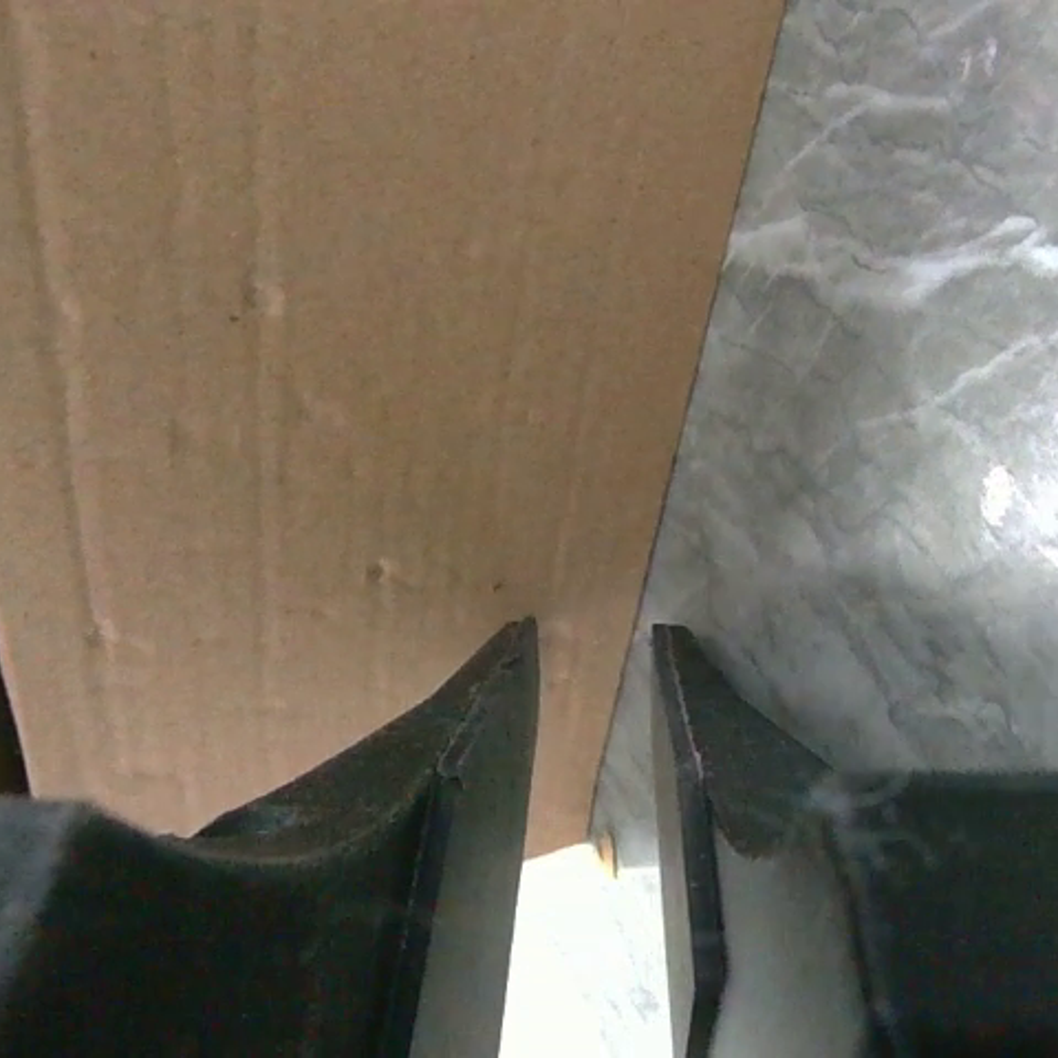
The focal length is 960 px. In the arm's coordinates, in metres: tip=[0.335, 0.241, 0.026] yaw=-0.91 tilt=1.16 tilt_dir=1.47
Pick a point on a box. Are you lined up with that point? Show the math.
Box: pixel (243, 402)
Where the gripper would land if lowered straight down: (597, 644)
Offset right in the picture ≈ 0.011 m, ignoring height (the point only appears left of the landing spot because of the viewpoint)
Offset up in the picture ≈ 0.039 m
Picture right, in the arm's axes = (cos(yaw), sin(yaw)) = (cos(-0.91), sin(-0.91)) = (0.614, -0.790)
Picture up, in the arm's axes = (-sin(yaw), cos(yaw)) = (0.790, 0.614)
Move = offset right · picture right + offset up · picture up = 0.011 · (0.614, -0.790) + 0.039 · (0.790, 0.614) = (0.038, 0.015) m
Goal = tip + move = (0.335, 0.241) + (0.038, 0.015) = (0.373, 0.256) m
Distance to move = √(0.038² + 0.015²) = 0.041 m
Lined up (within 0.02 m)? 0.041 ≥ 0.02, so no
